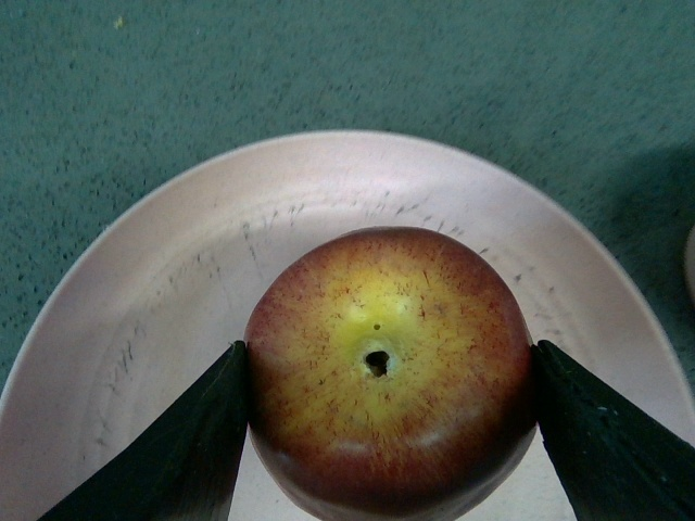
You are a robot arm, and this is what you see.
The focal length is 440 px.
depth from camera for the spot at pixel column 614, row 22
I need it in m.
Looks like 0.275 m.
What's the additional depth of the plate at column 163, row 293 compared with the spot at pixel column 193, row 435 in m?
Close to 0.100 m.
From the plate at column 163, row 293, how far is the apple at column 386, row 370 in m?
About 0.115 m.
So how far away from us is the spot at pixel column 593, row 18 in this picture in m?
The camera is 0.275 m from the spot at pixel column 593, row 18.
Which is nearer to us in this shot, the apple at column 386, row 370 or the spot at pixel column 175, row 392?
The apple at column 386, row 370, I think.
